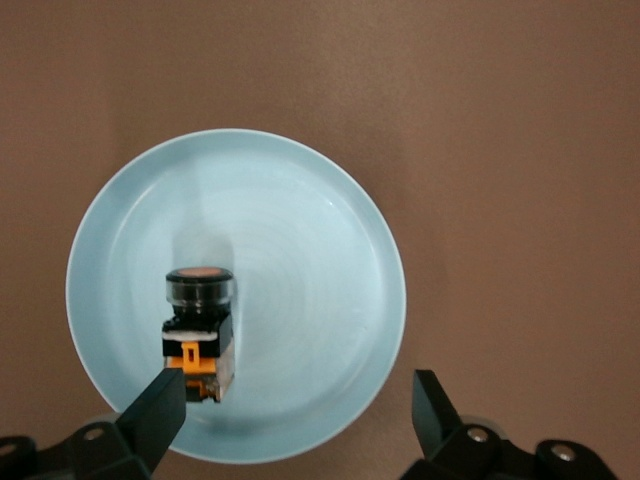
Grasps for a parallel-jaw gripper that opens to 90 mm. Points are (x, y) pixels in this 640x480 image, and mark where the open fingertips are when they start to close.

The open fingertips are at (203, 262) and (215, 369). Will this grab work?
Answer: No

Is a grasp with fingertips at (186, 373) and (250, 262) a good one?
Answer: Yes

